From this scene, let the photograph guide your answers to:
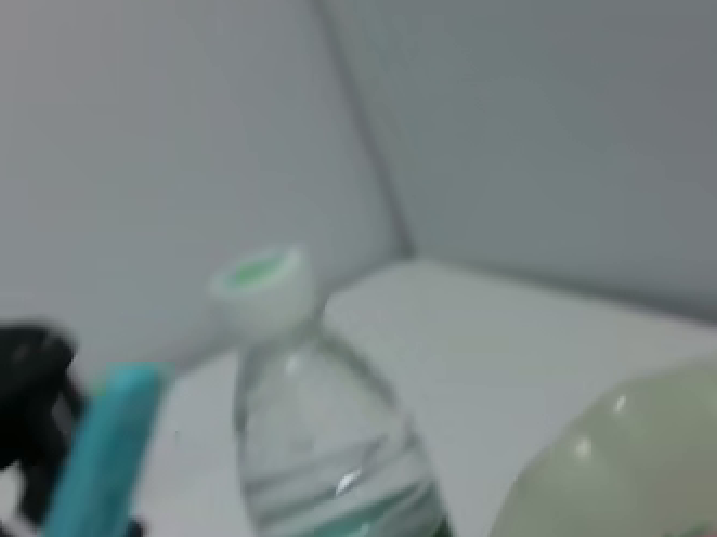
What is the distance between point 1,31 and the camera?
2.573ft

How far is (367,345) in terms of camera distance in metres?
0.797

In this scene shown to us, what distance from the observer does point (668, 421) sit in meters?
0.497

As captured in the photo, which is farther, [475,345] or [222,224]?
[222,224]

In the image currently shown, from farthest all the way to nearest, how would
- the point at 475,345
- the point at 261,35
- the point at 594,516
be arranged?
the point at 261,35 → the point at 475,345 → the point at 594,516

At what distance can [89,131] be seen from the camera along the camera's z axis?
0.818 meters

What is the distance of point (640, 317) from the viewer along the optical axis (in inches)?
27.56

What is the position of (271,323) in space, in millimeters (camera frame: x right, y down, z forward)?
(-25, 16, 384)

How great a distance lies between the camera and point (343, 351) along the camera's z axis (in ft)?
1.331

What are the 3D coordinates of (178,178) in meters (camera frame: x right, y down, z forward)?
(-0.117, -0.059, 0.849)

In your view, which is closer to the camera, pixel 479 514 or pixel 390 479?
pixel 390 479

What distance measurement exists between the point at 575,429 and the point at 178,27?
1.463 feet

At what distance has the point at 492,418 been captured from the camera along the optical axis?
650 millimetres

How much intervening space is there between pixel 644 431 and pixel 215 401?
35.9 centimetres

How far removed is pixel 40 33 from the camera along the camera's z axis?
0.794 m

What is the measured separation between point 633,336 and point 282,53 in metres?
0.320

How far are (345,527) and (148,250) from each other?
1.576 feet

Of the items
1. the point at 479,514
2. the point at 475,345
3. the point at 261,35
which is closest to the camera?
the point at 479,514

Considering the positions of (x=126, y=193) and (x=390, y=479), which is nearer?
(x=390, y=479)

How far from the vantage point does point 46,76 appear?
80.1 centimetres

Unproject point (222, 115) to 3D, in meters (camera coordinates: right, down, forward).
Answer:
(-0.089, -0.100, 0.855)

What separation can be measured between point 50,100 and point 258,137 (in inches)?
5.51

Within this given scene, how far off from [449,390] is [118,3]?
32.4 centimetres
